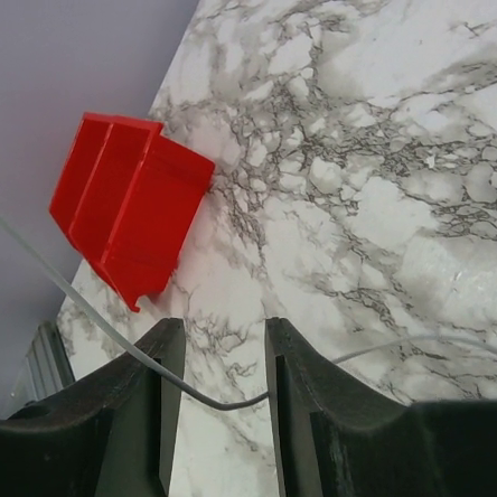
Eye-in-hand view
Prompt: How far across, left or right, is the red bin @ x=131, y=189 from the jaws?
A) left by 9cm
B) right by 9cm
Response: A) left by 9cm

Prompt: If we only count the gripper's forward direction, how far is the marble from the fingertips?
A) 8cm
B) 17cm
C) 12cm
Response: B) 17cm

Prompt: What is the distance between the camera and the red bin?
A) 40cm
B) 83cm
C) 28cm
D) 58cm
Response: A) 40cm

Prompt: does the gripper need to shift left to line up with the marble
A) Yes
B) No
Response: B) No

